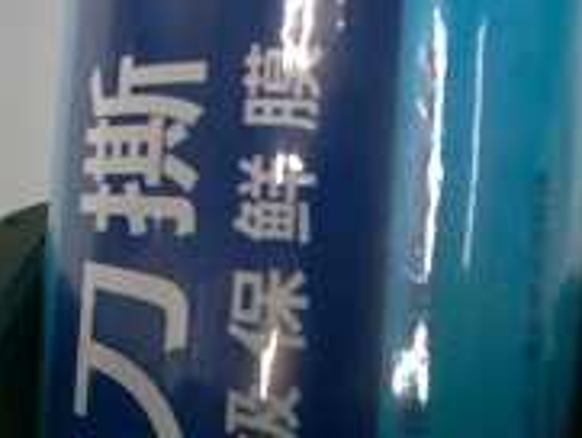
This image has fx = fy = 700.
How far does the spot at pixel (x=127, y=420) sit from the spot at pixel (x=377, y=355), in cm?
roughly 2.2 cm
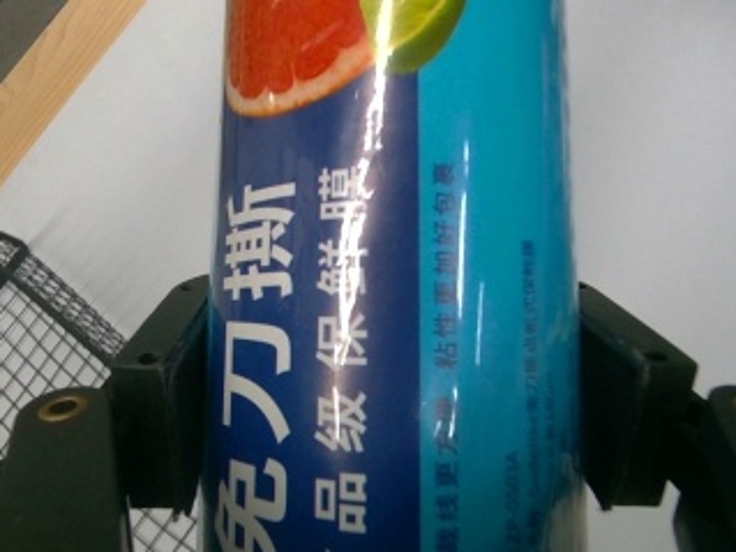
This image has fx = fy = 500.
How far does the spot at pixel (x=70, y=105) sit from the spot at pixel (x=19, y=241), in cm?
roughly 11.2 cm
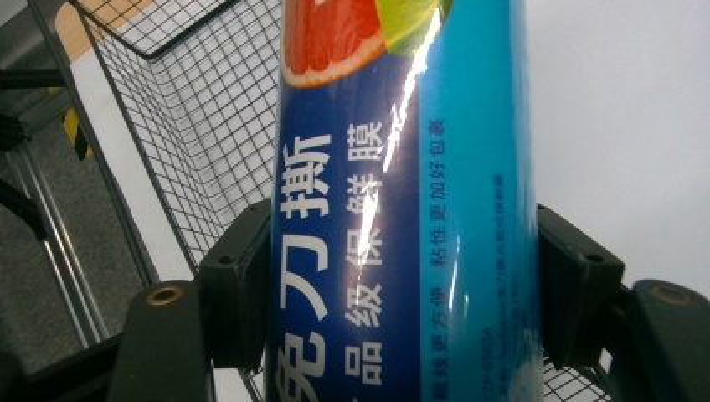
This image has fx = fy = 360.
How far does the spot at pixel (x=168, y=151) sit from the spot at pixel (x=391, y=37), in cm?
roughly 23.4 cm
